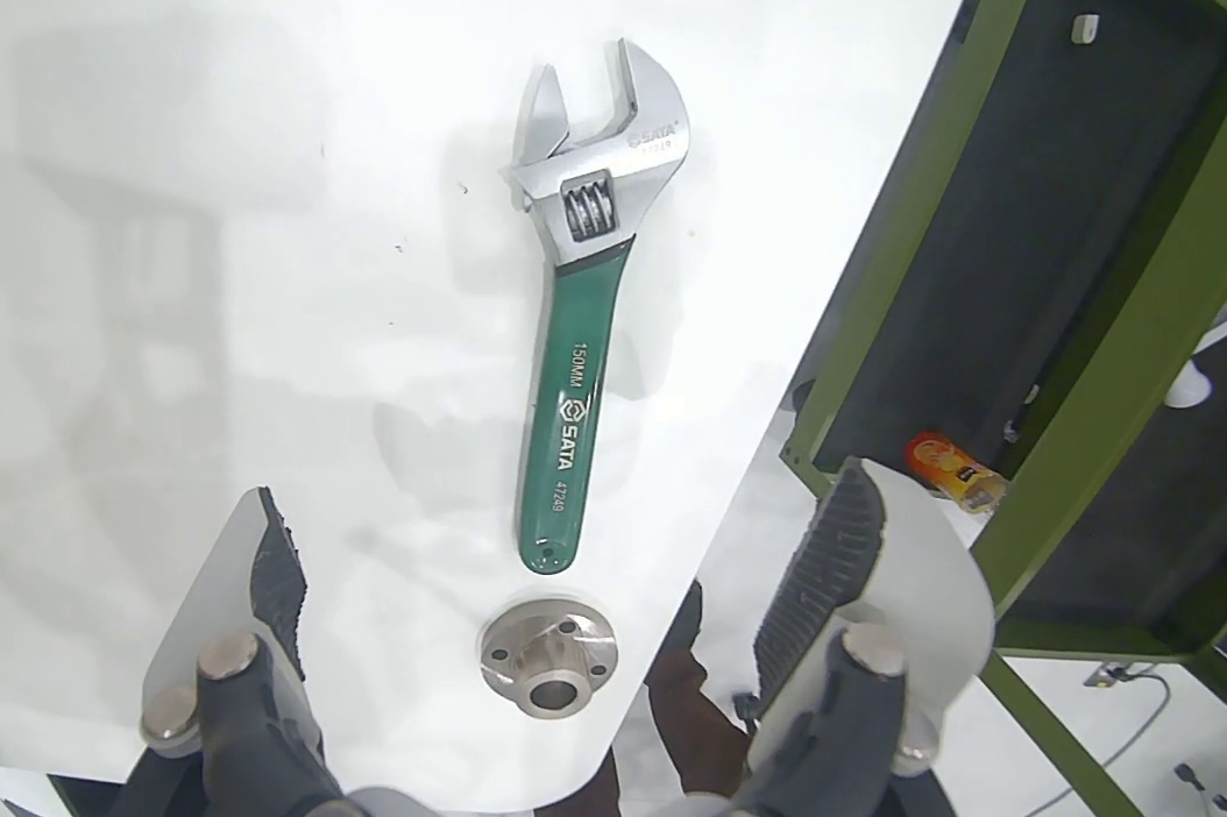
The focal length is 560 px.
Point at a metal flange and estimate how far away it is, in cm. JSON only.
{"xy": [545, 660], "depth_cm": 20.6}
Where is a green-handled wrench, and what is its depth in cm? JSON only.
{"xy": [581, 340], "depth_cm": 15.3}
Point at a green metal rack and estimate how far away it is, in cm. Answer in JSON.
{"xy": [1111, 285], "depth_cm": 68.4}
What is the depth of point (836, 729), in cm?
7.0
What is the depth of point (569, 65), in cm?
12.7
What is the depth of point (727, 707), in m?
1.256
